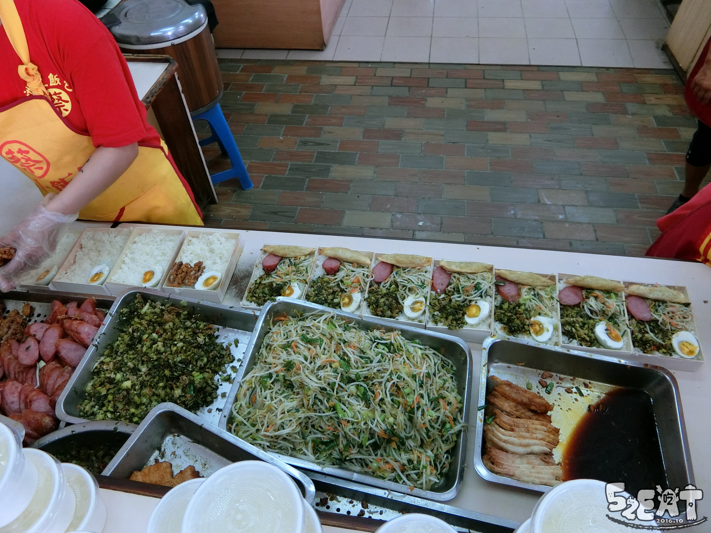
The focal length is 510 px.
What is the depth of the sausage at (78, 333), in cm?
104.6
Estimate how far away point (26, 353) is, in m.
1.015
